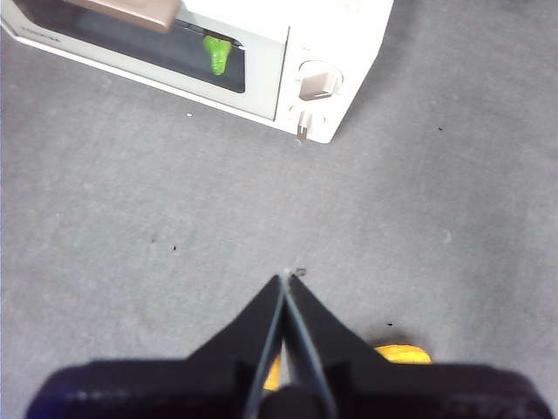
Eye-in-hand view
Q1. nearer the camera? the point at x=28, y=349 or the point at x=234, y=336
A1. the point at x=234, y=336

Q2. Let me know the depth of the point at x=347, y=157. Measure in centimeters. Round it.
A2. around 47 centimeters

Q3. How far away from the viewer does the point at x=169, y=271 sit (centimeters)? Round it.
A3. around 42 centimeters

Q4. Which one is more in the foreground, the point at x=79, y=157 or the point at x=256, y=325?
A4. the point at x=256, y=325

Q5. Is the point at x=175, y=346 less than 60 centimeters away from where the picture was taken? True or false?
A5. true

